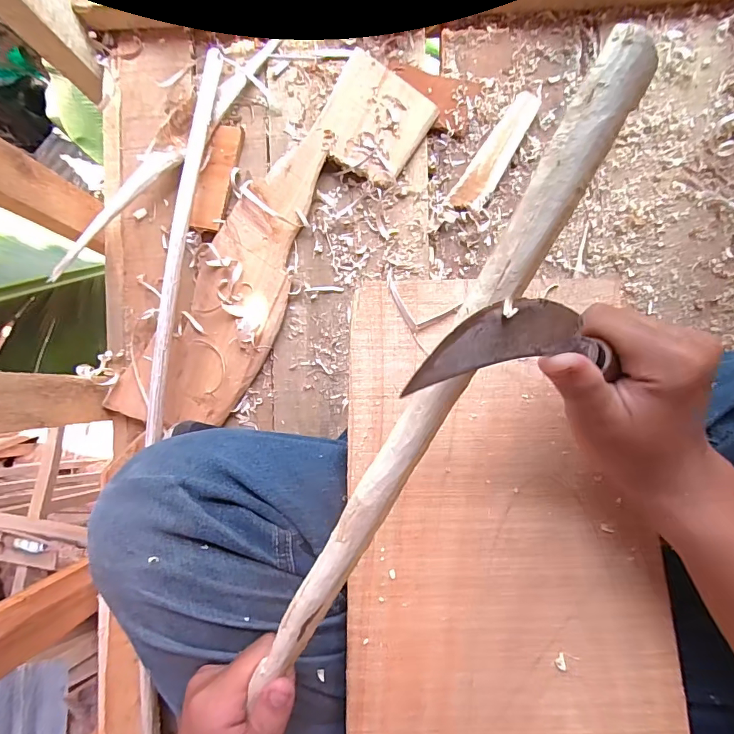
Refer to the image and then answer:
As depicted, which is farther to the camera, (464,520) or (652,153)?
(652,153)

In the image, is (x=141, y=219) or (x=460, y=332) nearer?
(x=460, y=332)

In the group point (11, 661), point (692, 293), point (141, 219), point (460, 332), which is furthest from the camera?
point (141, 219)

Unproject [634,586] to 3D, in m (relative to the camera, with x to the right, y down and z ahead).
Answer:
(0.169, 0.139, 0.276)

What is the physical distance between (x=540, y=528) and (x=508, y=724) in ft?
0.368

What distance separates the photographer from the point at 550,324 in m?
0.178

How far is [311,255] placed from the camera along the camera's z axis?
487 mm

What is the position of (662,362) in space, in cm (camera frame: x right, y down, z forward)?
(13.1, -0.2, 19.4)

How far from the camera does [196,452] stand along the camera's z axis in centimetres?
29.1

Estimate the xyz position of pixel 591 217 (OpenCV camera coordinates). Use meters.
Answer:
(0.239, -0.160, 0.465)

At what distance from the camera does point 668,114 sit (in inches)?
18.06

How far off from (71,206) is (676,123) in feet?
2.078

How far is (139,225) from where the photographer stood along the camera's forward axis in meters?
0.502

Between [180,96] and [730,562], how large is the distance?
0.627 meters

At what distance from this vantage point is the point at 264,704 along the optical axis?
226 millimetres

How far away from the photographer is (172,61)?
50.1 cm

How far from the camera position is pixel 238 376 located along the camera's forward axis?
1.571 ft

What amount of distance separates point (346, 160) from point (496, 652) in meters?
0.453

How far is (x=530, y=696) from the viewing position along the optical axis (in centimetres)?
25.8

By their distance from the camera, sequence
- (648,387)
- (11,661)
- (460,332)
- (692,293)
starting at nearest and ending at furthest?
(460,332), (648,387), (11,661), (692,293)

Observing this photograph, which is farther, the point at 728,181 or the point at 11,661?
the point at 728,181

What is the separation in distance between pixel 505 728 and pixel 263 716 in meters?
0.141

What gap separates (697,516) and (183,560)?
0.280 meters
